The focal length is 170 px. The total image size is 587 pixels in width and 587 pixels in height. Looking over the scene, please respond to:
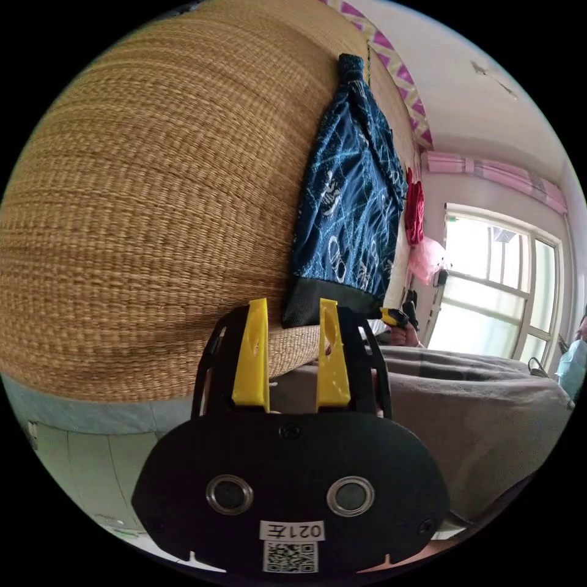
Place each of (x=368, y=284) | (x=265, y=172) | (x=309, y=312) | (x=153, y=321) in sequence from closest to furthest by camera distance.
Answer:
(x=153, y=321) < (x=265, y=172) < (x=309, y=312) < (x=368, y=284)

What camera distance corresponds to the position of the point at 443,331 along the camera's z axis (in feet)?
4.598

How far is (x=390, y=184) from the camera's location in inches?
16.55

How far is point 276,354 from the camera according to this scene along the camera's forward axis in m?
0.217

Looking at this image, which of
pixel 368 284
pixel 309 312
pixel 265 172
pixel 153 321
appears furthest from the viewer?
pixel 368 284

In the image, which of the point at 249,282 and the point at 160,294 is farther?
the point at 249,282

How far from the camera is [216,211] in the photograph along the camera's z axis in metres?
0.126

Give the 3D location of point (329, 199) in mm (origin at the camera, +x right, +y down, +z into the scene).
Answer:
(47, -138, 217)

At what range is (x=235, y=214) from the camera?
0.140 meters

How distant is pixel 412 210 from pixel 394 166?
42.4cm

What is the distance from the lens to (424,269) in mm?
993

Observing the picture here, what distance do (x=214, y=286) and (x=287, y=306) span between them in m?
0.091

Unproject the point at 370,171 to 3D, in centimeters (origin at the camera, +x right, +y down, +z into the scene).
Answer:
(16.4, -27.6, 29.6)

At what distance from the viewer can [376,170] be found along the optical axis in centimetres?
35.1

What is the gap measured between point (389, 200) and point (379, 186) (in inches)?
4.50

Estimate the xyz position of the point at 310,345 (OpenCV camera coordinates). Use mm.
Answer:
(24, 78, 274)

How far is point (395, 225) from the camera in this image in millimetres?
505

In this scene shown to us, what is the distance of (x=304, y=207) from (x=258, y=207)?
6.1cm

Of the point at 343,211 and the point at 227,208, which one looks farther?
the point at 343,211

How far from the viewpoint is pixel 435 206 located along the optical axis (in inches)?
48.75

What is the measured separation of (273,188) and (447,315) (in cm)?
206.2

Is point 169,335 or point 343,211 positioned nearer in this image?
point 169,335

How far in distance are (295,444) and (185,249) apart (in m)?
0.141
